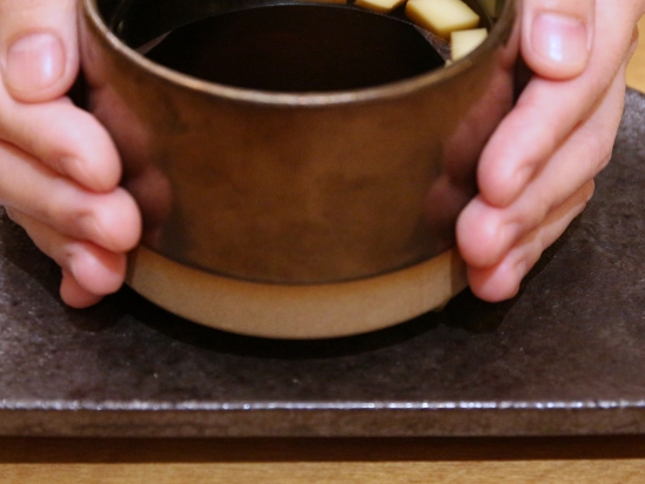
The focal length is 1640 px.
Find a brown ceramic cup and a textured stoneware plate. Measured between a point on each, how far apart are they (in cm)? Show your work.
Brown ceramic cup: pixel (300, 143), depth ≈ 40.8 cm
Textured stoneware plate: pixel (427, 374), depth ≈ 45.3 cm
Offset across the image ≈ 7.3 cm
Depth offset = 45.3 − 40.8 = 4.5 cm
Straight-line distance = √(offset across the image² + depth offset²) = √(7.3² + 4.5²) = 8.6 cm
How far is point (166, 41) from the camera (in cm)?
48.4
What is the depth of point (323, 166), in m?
0.41
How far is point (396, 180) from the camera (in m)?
0.42
